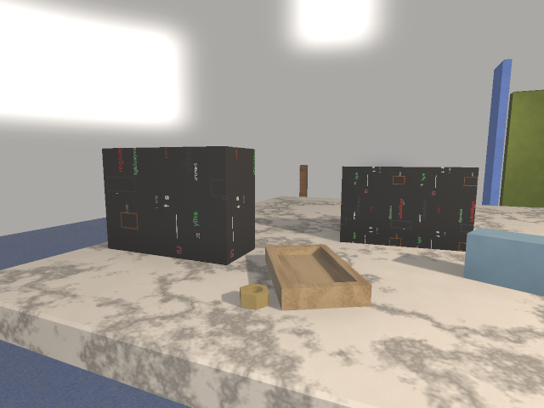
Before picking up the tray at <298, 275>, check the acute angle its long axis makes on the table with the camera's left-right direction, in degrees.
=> 83
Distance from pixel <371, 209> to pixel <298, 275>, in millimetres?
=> 167
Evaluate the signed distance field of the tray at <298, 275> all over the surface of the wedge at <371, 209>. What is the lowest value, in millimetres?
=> 77
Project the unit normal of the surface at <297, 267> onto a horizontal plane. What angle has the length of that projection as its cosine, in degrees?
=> 90
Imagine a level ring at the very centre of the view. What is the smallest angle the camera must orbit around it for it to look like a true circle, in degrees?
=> 83
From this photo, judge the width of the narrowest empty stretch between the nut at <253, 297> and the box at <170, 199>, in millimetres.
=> 77
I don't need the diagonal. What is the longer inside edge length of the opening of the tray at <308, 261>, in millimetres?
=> 96
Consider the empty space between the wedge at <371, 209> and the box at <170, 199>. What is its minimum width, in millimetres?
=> 111
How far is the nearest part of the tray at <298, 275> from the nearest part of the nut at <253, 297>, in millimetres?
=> 8
